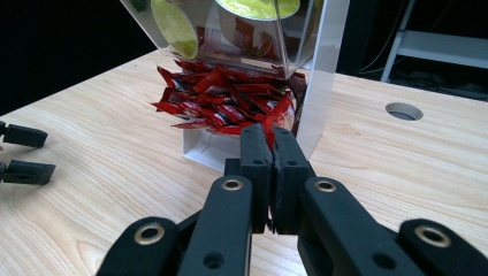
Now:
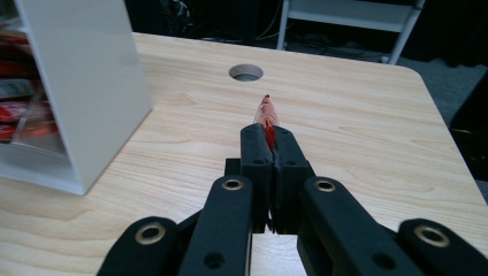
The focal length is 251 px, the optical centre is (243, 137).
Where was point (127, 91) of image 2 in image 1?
[320, 117]
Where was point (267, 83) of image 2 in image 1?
[429, 124]
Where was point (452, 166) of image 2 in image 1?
out of view
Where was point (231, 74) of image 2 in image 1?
[387, 110]
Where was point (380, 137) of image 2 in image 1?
out of view
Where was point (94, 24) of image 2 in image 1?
[328, 64]
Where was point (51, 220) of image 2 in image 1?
hidden
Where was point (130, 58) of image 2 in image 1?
[328, 90]
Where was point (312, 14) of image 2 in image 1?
[428, 52]
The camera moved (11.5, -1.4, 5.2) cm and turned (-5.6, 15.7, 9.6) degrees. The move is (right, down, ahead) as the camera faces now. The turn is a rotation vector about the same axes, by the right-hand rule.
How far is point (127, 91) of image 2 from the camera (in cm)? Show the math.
Match in image 1: (320, 117)
Lens distortion: small
With the camera's turn undone = (320, 117) rotated by (5.6, -15.7, -9.6) degrees = (243, 87)
Disparity in x = 243 − 127 = 116 px
Pixels from centre = 243 − 243 = 0 px
Depth = (focal length × move right − pixels from centre × move ahead) ÷ disparity = (251 × 11.5 − 0 × 5.2) ÷ 116 = (2886.5 − 0) ÷ 116 = 2886.5 ÷ 116 = 24.9 cm
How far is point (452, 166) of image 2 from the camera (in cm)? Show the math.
Match in image 1: out of view, so can't triangulate
Depth ≈ 24.4 cm
